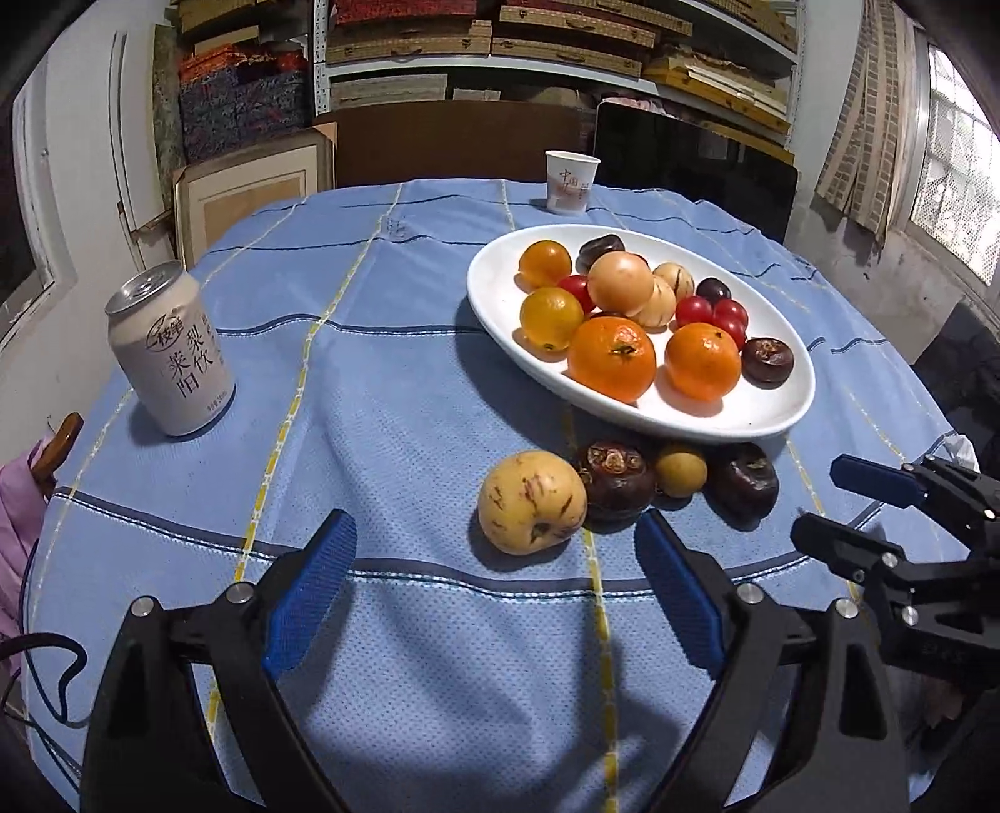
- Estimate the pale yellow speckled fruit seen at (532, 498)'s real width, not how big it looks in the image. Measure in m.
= 0.040
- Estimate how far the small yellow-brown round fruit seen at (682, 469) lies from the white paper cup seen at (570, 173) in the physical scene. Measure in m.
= 0.416
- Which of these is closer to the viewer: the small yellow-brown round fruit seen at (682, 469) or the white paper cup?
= small yellow-brown round fruit
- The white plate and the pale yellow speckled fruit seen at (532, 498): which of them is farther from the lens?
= white plate
